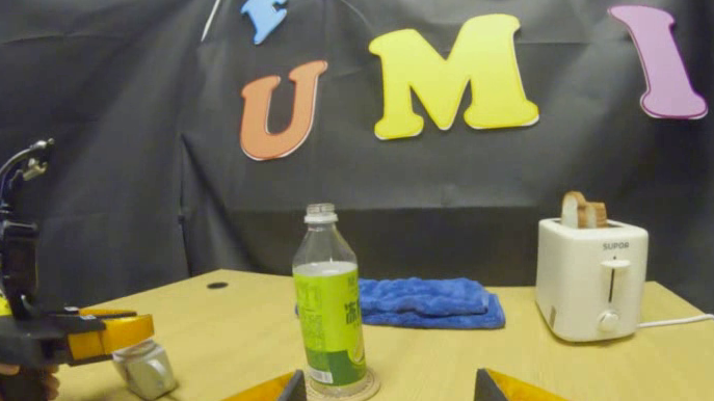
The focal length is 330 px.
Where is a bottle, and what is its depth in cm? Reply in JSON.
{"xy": [326, 260], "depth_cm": 28.5}
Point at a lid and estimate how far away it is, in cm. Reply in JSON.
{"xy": [321, 215], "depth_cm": 29.5}
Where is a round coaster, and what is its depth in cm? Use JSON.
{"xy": [368, 392], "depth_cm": 30.2}
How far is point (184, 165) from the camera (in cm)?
103.8
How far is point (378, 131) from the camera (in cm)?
70.3
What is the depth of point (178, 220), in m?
1.05
